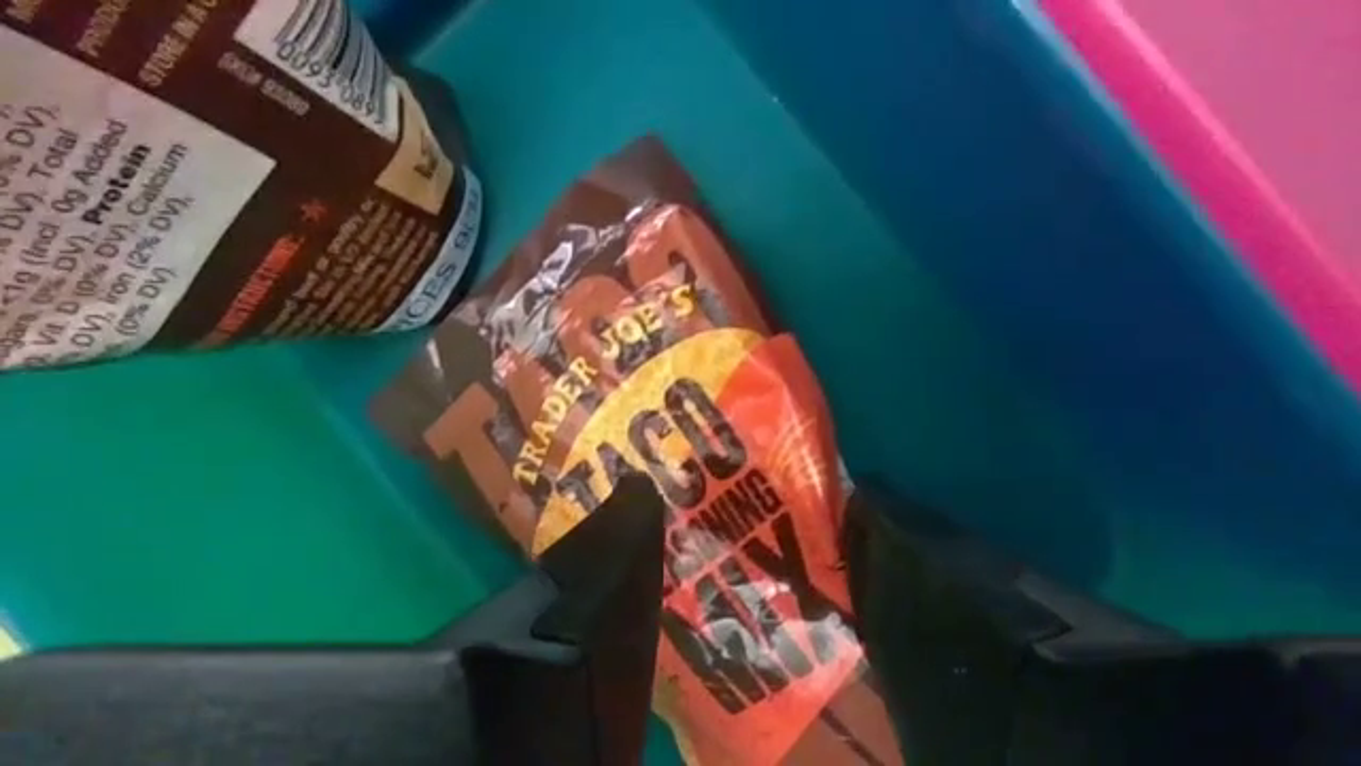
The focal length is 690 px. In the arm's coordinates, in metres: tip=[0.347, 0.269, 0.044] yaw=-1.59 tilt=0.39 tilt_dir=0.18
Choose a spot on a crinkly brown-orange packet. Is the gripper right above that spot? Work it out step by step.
Crinkly brown-orange packet: at (641, 456)
Where the gripper would land: (750, 509)
Offset right in the image ≈ -0.018 m
Offset up in the image ≈ 0.008 m
Image right, in the arm's axes = (cos(yaw), sin(yaw)) = (cos(-1.59), sin(-1.59)) = (-0.019, -1.000)
Image up, in the arm's axes = (-sin(yaw), cos(yaw)) = (1.000, -0.019)
Move = offset right × image right + offset up × image up = -0.018 × (-0.019, -1.000) + 0.008 × (1.000, -0.019) = (0.008, 0.018) m
New position = tip + move = (0.347, 0.269) + (0.008, 0.018) = (0.355, 0.287) m
Length of the move = √(0.008² + 0.018²) = 0.01970 m
Lined up (within 0.02 m)? 0.01970 < 0.02, so yes
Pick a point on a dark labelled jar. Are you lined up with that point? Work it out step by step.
Dark labelled jar: at (203, 171)
Where the gripper would land: (750, 509)
Offset right in the image ≈ -0.062 m
Offset up in the image ≈ 0.042 m
Image right, in the arm's axes = (cos(yaw), sin(yaw)) = (cos(-1.59), sin(-1.59)) = (-0.019, -1.000)
Image up, in the arm's axes = (-sin(yaw), cos(yaw)) = (1.000, -0.019)
Move = offset right × image right + offset up × image up = -0.062 × (-0.019, -1.000) + 0.042 × (1.000, -0.019) = (0.043, 0.061) m
New position = tip + move = (0.347, 0.269) + (0.043, 0.061) = (0.390, 0.330) m
Length of the move = √(0.043² + 0.061²) = 0.075 m
Lined up (within 0.02 m)? 0.075 ≥ 0.02, so no
